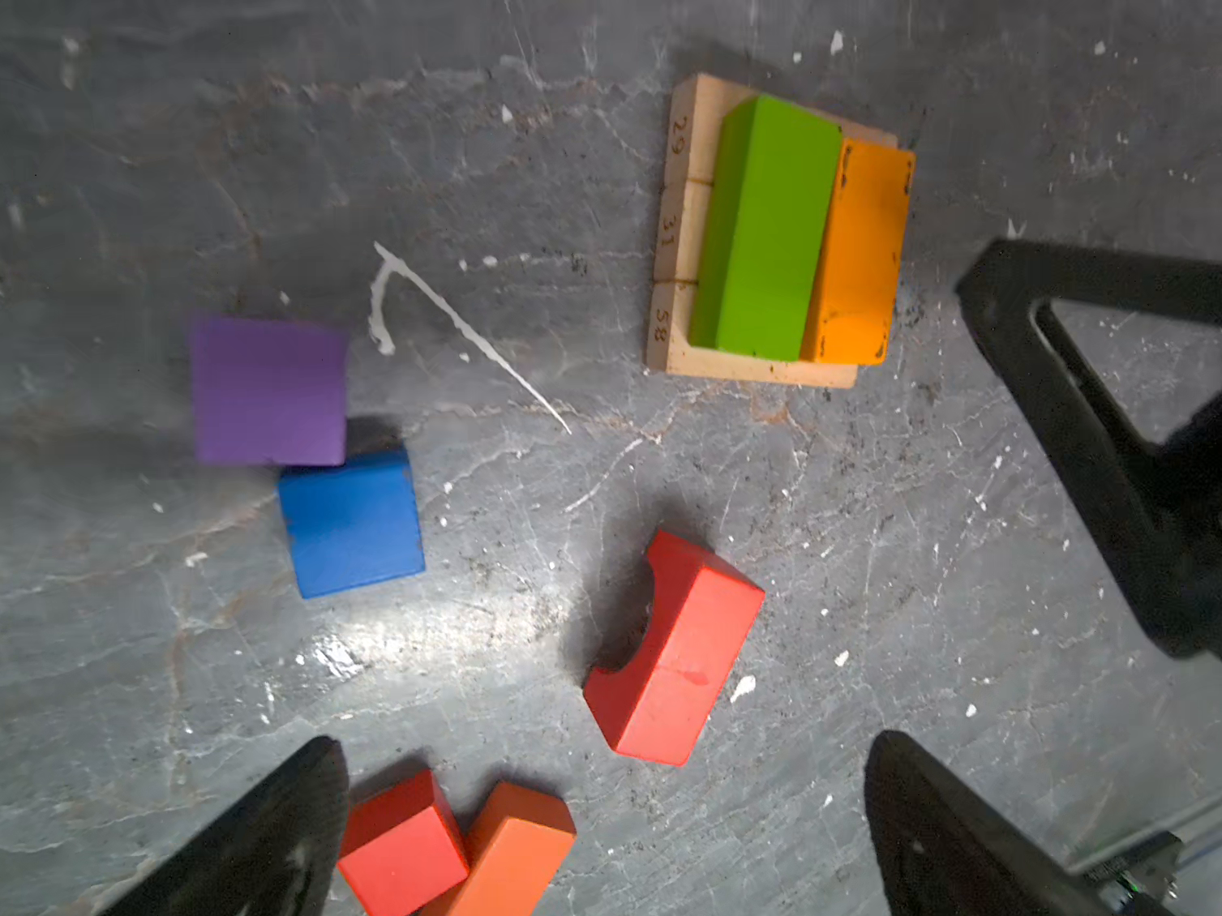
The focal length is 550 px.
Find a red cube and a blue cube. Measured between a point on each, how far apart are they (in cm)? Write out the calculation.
Red cube: at (401, 845), depth ≈ 16.0 cm
Blue cube: at (353, 521), depth ≈ 13.5 cm
Gap across the image ≈ 9.2 cm
Depth gap = 16.0 - 13.5 = 2.5 cm
Distance = √(gap across the image² + depth gap²) = √(9.2² + 2.5²) = 9.5 cm
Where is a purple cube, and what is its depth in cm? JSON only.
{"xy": [270, 391], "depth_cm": 12.2}
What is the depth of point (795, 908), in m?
0.268
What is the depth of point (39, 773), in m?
0.134
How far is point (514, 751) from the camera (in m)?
0.186
